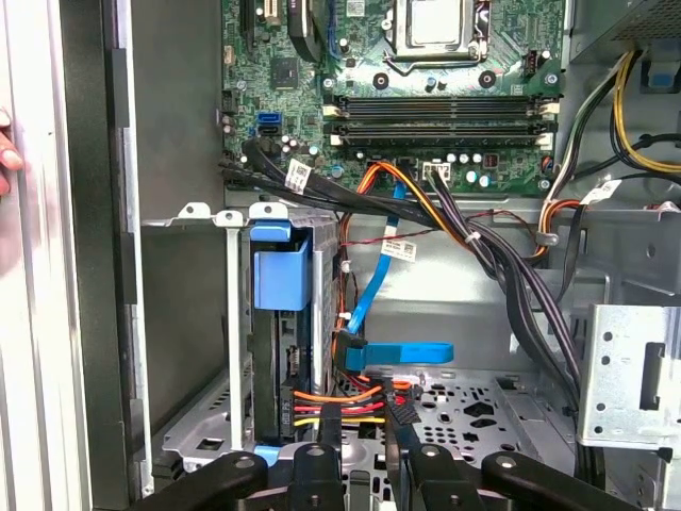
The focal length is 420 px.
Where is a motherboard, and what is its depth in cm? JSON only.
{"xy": [427, 85], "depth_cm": 30.3}
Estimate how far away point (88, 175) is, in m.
0.176
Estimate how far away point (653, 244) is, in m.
0.186
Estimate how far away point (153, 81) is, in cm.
22.8
